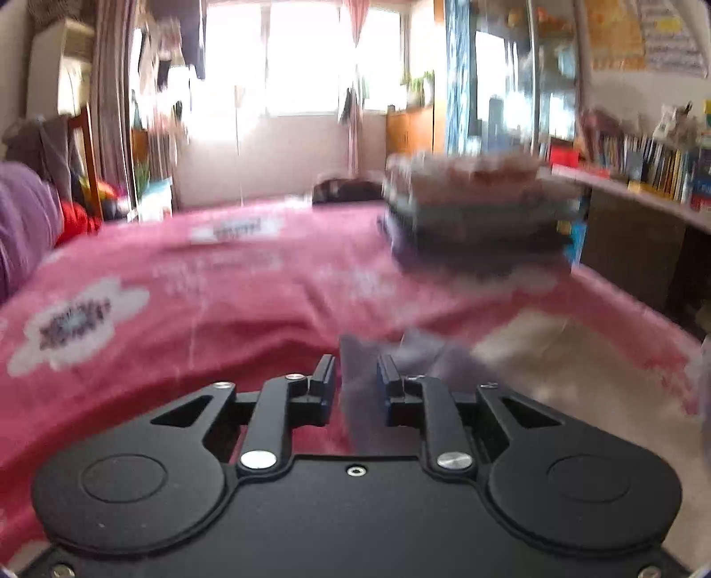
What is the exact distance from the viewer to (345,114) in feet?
10.094

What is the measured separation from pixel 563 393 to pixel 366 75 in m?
3.633

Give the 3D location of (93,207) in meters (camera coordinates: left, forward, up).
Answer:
(1.044, 0.964, 0.310)

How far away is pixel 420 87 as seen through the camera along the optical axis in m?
2.464

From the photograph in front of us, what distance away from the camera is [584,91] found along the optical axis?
1.215m

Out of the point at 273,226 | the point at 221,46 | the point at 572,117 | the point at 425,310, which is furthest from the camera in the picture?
the point at 221,46

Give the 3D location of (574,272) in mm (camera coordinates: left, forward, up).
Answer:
(-384, 494, 24)

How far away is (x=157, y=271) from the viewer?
46.9cm

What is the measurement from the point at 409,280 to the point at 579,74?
1779 millimetres

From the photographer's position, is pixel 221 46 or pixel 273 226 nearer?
pixel 273 226

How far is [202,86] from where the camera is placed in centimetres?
258.1

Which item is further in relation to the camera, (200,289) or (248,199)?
(248,199)

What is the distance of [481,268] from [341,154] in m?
3.156

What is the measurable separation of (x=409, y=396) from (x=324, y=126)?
349.5 cm

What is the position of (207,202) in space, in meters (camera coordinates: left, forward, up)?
(1.549, 3.085, 0.857)

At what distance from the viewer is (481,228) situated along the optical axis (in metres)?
0.456

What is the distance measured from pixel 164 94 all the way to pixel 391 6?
2583mm

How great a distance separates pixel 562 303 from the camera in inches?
14.79

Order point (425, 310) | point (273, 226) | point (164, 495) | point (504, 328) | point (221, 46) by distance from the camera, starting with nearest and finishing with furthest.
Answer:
point (164, 495) → point (504, 328) → point (425, 310) → point (273, 226) → point (221, 46)

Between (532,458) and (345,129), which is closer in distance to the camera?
(532,458)

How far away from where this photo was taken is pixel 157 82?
2266mm

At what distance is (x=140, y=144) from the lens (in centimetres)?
230.8

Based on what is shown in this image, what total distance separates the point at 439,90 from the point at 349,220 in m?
2.056
